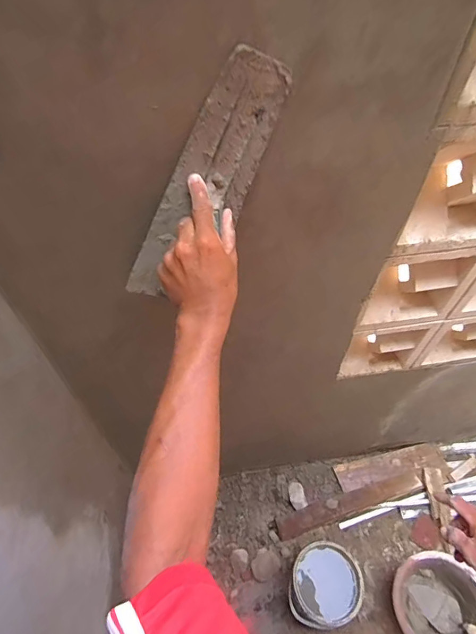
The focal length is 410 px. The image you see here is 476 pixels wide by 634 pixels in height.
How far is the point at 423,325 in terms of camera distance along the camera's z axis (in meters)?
0.78

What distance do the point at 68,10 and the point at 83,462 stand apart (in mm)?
736

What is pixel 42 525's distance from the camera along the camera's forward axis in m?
0.61

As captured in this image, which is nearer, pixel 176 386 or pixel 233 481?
pixel 176 386

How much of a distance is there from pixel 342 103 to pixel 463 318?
54.1 centimetres

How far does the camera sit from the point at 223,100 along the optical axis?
0.38 meters

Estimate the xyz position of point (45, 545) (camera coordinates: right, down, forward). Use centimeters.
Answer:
(-29.6, 35.1, 62.4)

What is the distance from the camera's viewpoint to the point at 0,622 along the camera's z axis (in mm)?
507

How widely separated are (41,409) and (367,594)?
3.480 ft

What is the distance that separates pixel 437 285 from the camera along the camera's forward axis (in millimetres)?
694

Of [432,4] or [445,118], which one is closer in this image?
[432,4]

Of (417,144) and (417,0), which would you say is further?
(417,144)

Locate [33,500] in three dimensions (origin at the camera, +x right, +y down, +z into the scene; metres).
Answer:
(-0.298, 0.267, 0.591)

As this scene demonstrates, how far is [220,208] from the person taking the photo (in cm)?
44.9

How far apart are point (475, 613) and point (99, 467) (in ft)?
3.25

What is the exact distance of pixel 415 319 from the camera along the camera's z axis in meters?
0.76

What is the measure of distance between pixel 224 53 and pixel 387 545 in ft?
4.36

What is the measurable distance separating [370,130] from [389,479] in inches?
46.08

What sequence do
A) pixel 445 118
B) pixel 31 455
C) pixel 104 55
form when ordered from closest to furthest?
pixel 104 55
pixel 445 118
pixel 31 455

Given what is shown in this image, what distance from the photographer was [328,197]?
19.73 inches

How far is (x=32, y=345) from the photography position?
0.59 m

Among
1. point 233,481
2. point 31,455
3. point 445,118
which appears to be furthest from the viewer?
point 233,481

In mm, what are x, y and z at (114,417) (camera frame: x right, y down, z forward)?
(-288, 233, 948)
